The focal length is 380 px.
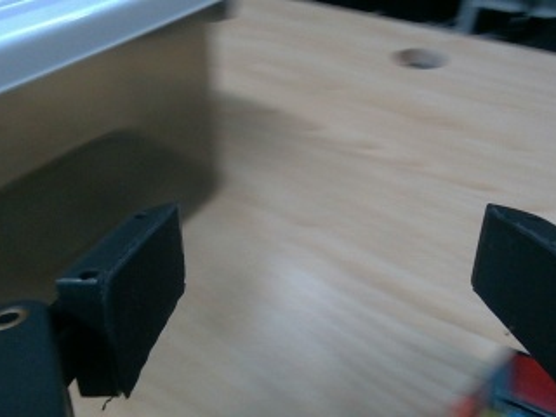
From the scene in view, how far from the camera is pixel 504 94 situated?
33.0 cm

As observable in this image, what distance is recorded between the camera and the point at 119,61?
0.166 meters

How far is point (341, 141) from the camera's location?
289 mm

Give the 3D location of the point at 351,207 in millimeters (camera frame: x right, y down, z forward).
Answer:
(47, -1, 240)

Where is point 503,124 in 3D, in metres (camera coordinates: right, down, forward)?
(0.182, -0.068, 0.298)

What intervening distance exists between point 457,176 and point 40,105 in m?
0.243

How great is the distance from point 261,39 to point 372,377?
14.98 inches

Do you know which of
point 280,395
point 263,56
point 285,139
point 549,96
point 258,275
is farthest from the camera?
point 263,56

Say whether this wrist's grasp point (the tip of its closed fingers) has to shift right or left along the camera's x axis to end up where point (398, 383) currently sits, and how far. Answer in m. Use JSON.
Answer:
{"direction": "right", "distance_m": 0.041}

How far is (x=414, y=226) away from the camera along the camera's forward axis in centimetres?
22.6

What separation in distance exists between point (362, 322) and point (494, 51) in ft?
1.175

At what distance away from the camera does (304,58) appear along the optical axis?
0.391 meters

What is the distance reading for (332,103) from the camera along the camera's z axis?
0.328 meters

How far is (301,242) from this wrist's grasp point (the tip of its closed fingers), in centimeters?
11.1

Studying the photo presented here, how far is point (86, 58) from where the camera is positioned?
0.153m

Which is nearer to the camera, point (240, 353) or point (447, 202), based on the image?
point (240, 353)

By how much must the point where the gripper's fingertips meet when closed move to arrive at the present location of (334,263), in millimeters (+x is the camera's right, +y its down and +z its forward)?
(19, 24, 99)

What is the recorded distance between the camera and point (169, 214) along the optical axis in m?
0.085

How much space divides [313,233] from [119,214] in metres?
0.109

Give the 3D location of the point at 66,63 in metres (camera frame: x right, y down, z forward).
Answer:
(-0.075, -0.052, 0.136)

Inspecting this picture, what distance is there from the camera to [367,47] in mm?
405

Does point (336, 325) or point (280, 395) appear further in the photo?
point (336, 325)

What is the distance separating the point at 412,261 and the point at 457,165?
0.098 metres

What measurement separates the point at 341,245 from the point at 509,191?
12.4 centimetres

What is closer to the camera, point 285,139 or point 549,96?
point 285,139

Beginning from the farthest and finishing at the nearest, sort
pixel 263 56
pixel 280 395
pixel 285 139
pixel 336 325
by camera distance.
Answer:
1. pixel 263 56
2. pixel 285 139
3. pixel 336 325
4. pixel 280 395

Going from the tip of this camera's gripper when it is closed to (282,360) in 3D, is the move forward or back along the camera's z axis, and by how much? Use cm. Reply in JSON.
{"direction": "forward", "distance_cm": 6.2}
